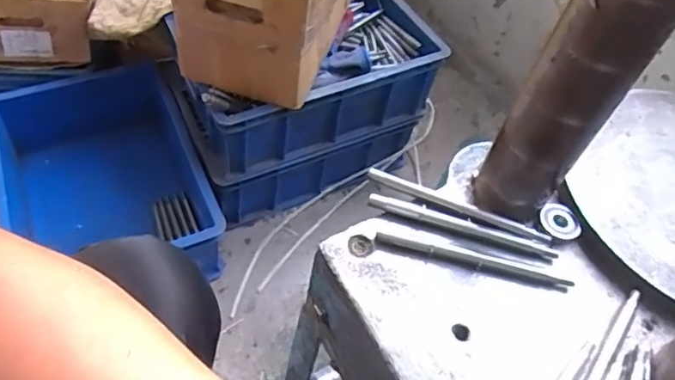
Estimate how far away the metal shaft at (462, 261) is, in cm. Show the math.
Opposite edges: (375, 235), (573, 286)
True span: about 17.2 cm
Span in the image = sqrt((573 - 375)^2 + (286 - 235)^2) = 204 px
Focal length: about 560 px
Distance = focal length * true span / span in the image = 560 * 17.2 / 204 = 47.2 cm
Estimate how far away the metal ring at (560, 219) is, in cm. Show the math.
Opposite edges: (540, 224), (580, 224)
True span: about 3.6 cm
Span in the image = 580 - 540 = 40 px
Distance = focal length * true span / span in the image = 560 * 3.6 / 40 = 50.4 cm
